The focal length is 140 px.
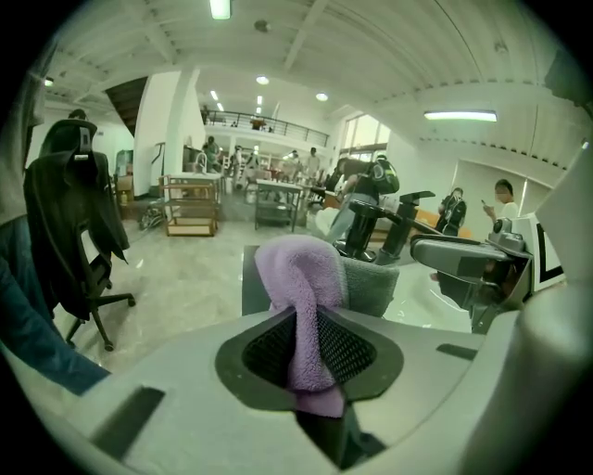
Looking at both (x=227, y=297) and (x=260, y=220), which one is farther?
(x=260, y=220)

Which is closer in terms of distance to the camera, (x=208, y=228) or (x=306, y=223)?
(x=208, y=228)

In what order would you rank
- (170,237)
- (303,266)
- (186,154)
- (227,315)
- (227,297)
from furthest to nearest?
(186,154), (170,237), (227,297), (227,315), (303,266)

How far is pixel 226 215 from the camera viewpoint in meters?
2.327

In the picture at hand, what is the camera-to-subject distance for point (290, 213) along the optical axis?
270.0 centimetres

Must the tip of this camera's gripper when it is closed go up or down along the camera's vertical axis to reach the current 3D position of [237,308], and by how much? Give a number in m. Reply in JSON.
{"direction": "down", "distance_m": 0.473}

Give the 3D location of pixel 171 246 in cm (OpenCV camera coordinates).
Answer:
(-160.1, 9.6, 135.8)

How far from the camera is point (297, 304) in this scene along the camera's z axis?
0.318ft

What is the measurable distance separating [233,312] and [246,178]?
124.19 inches

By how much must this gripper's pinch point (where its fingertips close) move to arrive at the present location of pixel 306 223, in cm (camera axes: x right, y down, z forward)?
(7.4, -37.0, 276.0)

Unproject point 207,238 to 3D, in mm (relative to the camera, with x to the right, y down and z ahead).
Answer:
(-1292, 6, 1694)

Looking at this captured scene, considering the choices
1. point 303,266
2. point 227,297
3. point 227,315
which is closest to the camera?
point 303,266

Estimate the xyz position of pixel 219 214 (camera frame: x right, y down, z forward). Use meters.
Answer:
(-1.473, -0.421, 2.259)

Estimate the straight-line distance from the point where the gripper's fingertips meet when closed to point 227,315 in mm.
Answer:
1046

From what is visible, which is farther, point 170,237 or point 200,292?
point 170,237

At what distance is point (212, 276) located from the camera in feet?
3.805

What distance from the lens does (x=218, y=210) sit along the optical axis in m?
2.225

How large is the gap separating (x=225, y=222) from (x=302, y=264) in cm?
259.1

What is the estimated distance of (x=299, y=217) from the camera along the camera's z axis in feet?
9.196

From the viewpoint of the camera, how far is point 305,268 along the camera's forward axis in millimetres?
108

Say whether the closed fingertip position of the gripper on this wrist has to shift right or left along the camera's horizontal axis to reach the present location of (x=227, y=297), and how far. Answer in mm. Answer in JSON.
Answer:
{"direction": "left", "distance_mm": 610}

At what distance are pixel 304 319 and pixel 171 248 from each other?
1.996 meters

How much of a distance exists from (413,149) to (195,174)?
536.6 cm

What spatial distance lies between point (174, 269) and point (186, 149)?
8.027ft

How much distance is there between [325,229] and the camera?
6.228ft

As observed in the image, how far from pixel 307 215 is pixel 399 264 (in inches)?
98.93

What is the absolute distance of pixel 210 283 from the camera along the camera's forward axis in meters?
1.078
